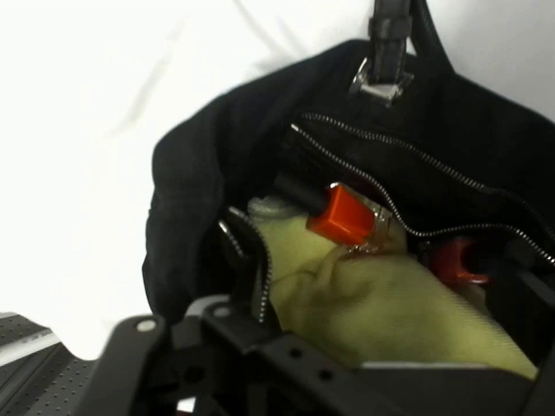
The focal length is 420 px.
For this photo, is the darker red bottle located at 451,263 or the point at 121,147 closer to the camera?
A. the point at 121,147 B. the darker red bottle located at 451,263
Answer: B
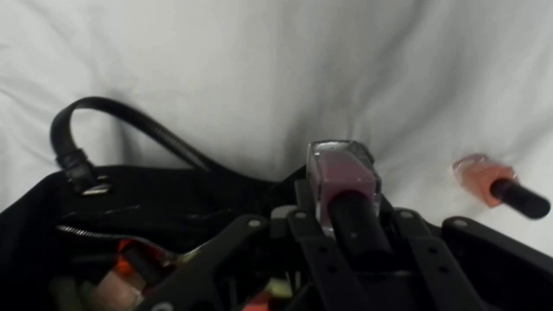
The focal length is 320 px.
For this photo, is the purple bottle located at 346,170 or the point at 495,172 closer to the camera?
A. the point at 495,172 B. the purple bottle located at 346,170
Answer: B
